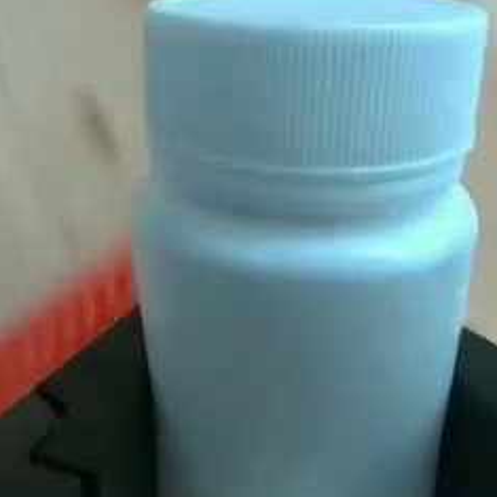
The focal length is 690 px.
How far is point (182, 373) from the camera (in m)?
0.073
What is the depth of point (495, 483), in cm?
7.2
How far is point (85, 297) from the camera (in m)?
0.238
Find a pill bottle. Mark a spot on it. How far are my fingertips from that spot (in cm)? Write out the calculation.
Where the fingertips would meet: at (297, 335), depth ≈ 10.9 cm
Pill bottle: at (309, 267), depth ≈ 6.2 cm
Ahead = object depth - fingertip depth = 6.2 - 10.9 = -4.7 cm
Right of the fingertips ≈ -0.3 cm
Down from the fingertips ≈ -1.4 cm
Distance = sqrt(ahead^2 + right^2 + down^2) = sqrt((-4.7)^2 + (-0.3)^2 + (-1.4)^2) = 4.9 cm
